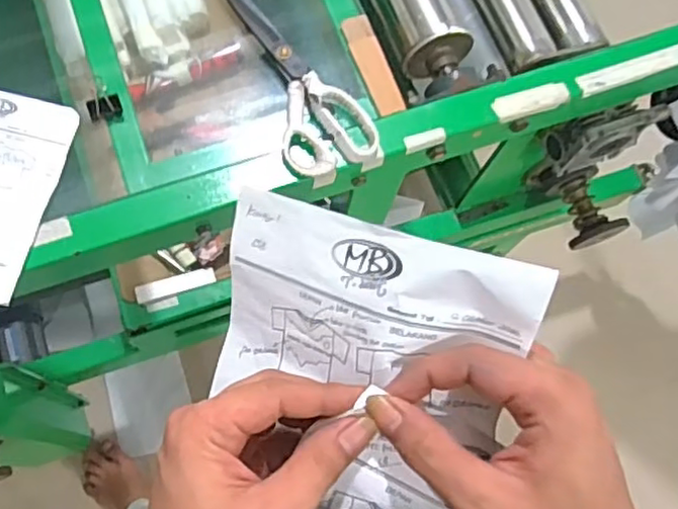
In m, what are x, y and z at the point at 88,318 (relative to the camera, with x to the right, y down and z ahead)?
(-0.528, 0.134, 1.351)

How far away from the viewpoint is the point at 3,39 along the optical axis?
4.736 feet

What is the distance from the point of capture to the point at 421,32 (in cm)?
68.3

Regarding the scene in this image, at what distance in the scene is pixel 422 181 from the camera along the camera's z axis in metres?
1.482

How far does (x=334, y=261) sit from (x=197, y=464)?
113 millimetres

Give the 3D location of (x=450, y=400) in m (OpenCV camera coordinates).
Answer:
(0.052, 0.070, 0.332)

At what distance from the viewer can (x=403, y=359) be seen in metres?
0.320

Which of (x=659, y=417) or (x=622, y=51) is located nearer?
(x=622, y=51)

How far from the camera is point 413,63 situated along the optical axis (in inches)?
27.43

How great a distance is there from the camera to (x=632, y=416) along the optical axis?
142.8 cm

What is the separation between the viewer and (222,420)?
28.7cm

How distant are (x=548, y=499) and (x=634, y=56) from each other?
543 mm

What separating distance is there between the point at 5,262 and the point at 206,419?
385 millimetres

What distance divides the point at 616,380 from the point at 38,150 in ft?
4.057

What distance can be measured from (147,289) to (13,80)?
2.904 ft

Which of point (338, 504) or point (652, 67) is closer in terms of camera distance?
point (338, 504)

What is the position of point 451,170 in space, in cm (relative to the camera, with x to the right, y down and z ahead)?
(18.1, -13.9, 115.8)

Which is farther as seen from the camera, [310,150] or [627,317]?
[627,317]

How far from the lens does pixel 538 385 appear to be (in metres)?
0.287

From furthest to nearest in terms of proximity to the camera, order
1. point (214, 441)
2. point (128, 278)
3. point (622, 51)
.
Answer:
point (128, 278) → point (622, 51) → point (214, 441)

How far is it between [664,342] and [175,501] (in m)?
1.344

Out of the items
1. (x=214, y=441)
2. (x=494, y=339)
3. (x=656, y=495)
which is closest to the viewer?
(x=214, y=441)

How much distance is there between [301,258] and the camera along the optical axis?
33.6 centimetres
